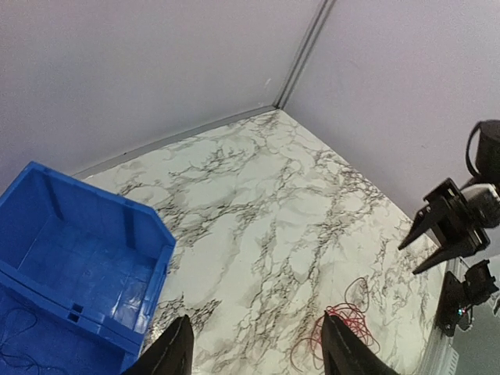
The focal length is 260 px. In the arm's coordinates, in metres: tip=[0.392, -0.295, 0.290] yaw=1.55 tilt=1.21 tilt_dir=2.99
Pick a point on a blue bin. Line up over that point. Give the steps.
Blue bin: at (91, 249)
Going straight down, the gripper lands at: (188, 371)
Gap right in the image ≈ -0.172 m
Gap up in the image ≈ 0.147 m
Image right, in the arm's axes = (cos(yaw), sin(yaw)) = (cos(1.55), sin(1.55)) = (0.021, 1.000)
Image up, in the arm's axes = (-sin(yaw), cos(yaw)) = (-1.000, 0.021)
Move = gap right * image right + gap up * image up = -0.172 * (0.021, 1.000) + 0.147 * (-1.000, 0.021) = (-0.151, -0.169) m
New position = tip + move = (0.392, -0.295) + (-0.151, -0.169) = (0.241, -0.464) m
Length of the move = sqrt((-0.151)^2 + (-0.169)^2) = 0.227 m
Lined up already (within 0.02 m)? 0.227 >= 0.02, so no
